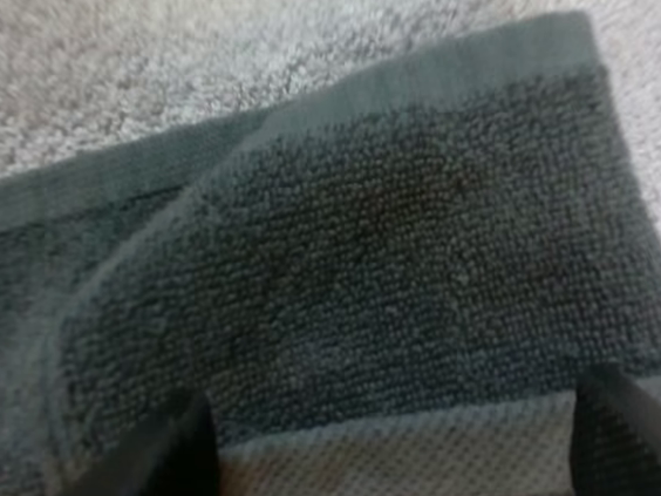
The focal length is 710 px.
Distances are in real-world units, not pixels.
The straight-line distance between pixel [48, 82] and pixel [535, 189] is ten centimetres.
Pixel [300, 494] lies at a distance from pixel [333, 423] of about one centimetre.
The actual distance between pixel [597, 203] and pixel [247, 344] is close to six centimetres.
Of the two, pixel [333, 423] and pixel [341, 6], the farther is pixel [341, 6].
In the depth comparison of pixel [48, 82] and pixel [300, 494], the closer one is pixel [300, 494].
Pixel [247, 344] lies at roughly eleven centimetres from the camera.
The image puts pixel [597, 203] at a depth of eleven centimetres.
